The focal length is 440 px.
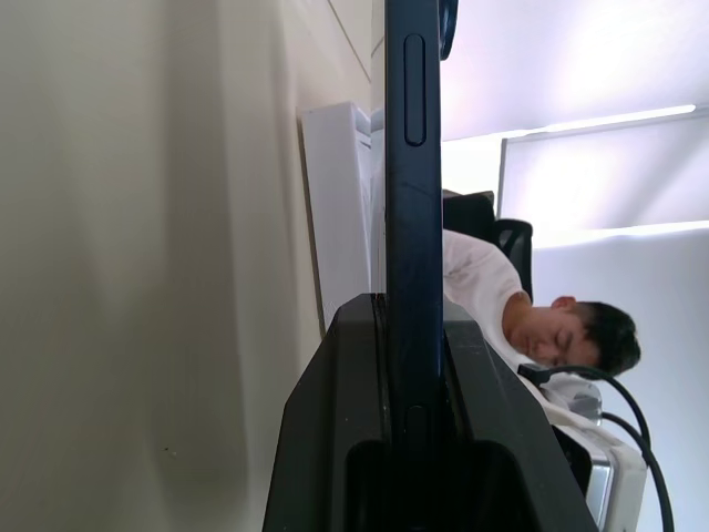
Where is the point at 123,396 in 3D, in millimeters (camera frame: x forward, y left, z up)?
(84, 45, -25)

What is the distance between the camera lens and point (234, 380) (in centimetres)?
12.1

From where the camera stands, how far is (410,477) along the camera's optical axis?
0.064 metres

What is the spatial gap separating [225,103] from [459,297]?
954 millimetres

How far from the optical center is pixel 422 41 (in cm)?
7.1

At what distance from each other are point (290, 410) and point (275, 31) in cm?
15.7

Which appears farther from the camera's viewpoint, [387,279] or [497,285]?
[497,285]

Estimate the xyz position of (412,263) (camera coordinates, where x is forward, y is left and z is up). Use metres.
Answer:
(0.066, -0.009, 0.001)

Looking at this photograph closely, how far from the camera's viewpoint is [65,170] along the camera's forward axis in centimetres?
7.6

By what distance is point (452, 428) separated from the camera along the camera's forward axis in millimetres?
61

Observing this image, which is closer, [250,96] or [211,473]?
[211,473]

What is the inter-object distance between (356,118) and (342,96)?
0.222 feet

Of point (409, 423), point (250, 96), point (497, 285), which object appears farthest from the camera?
point (497, 285)

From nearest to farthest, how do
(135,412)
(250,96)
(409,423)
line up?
1. (409,423)
2. (135,412)
3. (250,96)

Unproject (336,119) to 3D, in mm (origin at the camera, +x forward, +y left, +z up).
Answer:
(196, 8, 67)

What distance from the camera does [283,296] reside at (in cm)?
15.7

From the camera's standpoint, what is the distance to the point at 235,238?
0.422 ft

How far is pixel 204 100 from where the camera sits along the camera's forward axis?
0.120 m

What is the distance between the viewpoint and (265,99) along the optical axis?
0.514 feet

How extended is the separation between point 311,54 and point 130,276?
0.160 metres

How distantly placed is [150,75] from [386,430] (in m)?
0.093

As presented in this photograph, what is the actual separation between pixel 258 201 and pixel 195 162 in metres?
0.033

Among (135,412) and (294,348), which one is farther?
(294,348)
